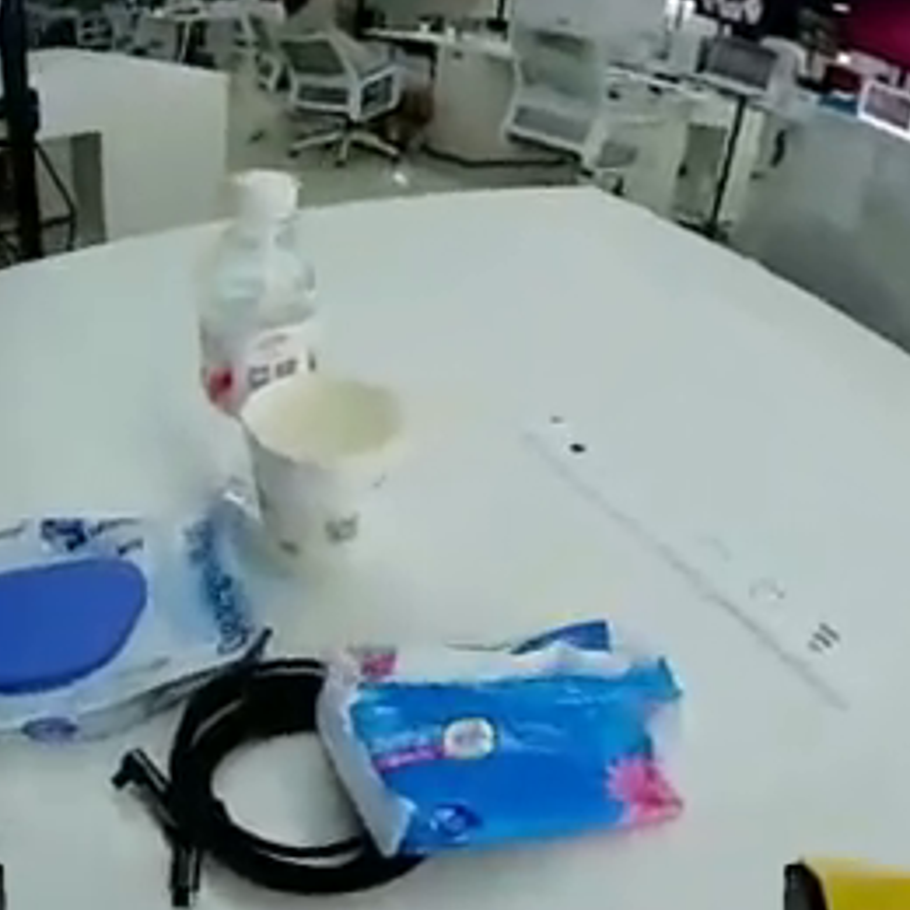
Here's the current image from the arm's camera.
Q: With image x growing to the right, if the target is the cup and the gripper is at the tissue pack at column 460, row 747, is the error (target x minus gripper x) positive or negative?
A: Negative
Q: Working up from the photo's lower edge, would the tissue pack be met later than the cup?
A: No
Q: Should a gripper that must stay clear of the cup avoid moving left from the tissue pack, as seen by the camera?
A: Yes
